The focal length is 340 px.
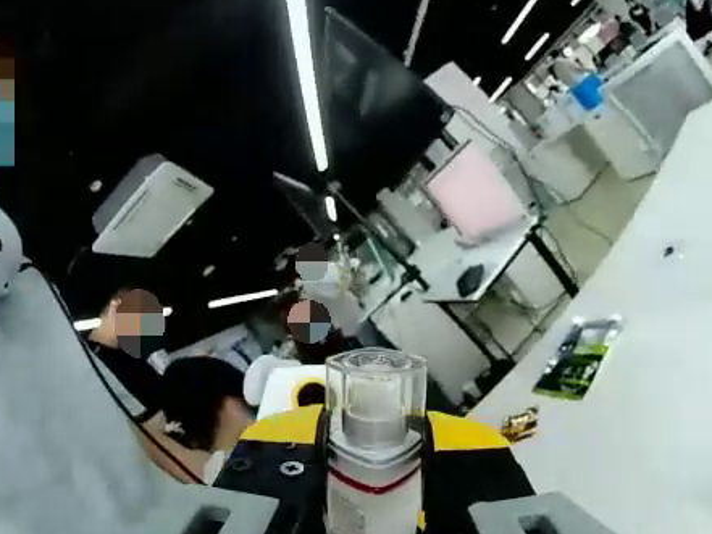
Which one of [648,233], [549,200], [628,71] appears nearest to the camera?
[648,233]

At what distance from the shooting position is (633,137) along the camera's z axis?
74.55 inches

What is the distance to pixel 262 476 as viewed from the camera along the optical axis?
0.067m

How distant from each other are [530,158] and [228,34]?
10.617ft

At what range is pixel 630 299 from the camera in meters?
0.403

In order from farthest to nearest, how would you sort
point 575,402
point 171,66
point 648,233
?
point 171,66, point 648,233, point 575,402

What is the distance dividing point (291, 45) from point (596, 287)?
2.643 m

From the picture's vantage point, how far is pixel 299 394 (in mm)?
206

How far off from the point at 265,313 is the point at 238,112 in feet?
10.999

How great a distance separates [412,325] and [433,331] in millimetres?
122

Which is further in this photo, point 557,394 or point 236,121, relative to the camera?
point 236,121

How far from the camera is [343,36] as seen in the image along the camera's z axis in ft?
1.989

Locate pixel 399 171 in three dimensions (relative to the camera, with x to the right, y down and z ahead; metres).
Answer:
(0.128, -0.282, 0.980)

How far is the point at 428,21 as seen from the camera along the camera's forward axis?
3210mm

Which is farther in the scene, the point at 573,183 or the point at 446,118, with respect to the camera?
the point at 573,183

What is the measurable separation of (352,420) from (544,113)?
3643 mm

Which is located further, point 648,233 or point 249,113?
point 249,113

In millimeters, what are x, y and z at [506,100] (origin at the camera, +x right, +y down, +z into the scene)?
(2356, -2630, 4570)

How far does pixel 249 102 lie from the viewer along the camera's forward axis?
2.610m

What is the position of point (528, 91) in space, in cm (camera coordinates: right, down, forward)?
(272.6, -280.0, 441.0)

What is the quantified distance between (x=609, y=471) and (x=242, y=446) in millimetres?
350

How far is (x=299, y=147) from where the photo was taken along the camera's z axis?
150.38 inches

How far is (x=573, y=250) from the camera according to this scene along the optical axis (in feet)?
7.806
